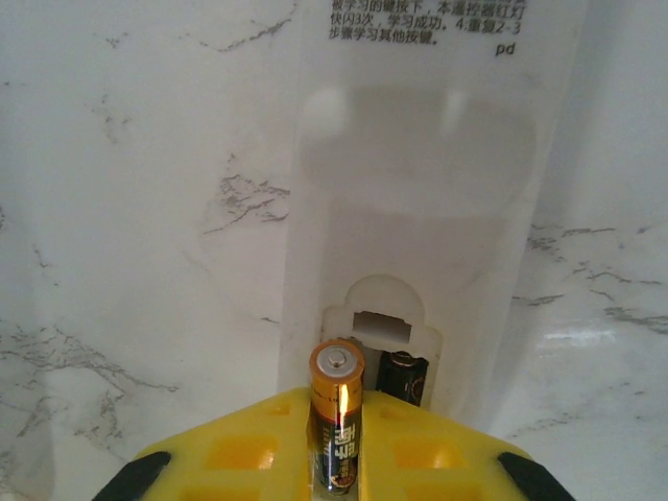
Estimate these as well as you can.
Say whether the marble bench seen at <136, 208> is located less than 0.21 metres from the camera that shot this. Yes.
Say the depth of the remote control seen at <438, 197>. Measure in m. About 0.075 metres.
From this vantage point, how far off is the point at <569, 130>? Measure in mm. About 84 millimetres.
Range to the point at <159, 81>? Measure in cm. About 10.3 centimetres.
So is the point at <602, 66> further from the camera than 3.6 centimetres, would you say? Yes.
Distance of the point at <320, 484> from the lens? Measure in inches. About 3.6 inches.
